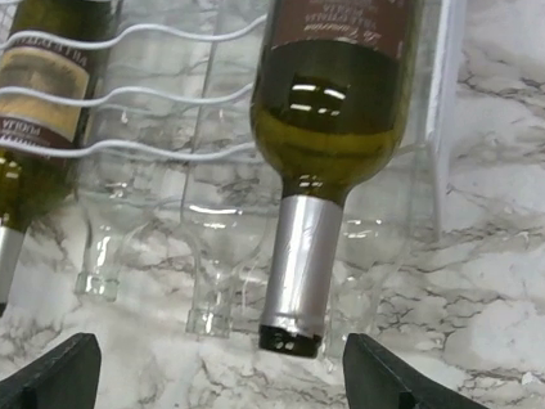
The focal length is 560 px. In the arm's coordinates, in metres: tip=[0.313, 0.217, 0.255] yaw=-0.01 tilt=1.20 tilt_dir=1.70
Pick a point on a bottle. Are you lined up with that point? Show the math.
Bottle: at (337, 55)
Going straight down, the gripper lands at: (354, 407)
Offset right in the image ≈ 0.027 m (measured in the arm's xy plane; from this camera angle, the point appears left of the landing spot)
Offset up in the image ≈ 0.132 m
Image right, in the arm's axes = (cos(yaw), sin(yaw)) = (cos(-0.01), sin(-0.01)) = (1.000, -0.010)
Image up, in the arm's axes = (-sin(yaw), cos(yaw)) = (0.010, 1.000)
Move = offset right · image right + offset up · image up = 0.027 · (1.000, -0.010) + 0.132 · (0.010, 1.000) = (0.028, 0.132) m
Goal = tip + move = (0.313, 0.217) + (0.028, 0.132) = (0.341, 0.349) m
Distance to move = √(0.028² + 0.132²) = 0.135 m
Lined up (within 0.02 m)? 0.135 ≥ 0.02, so no
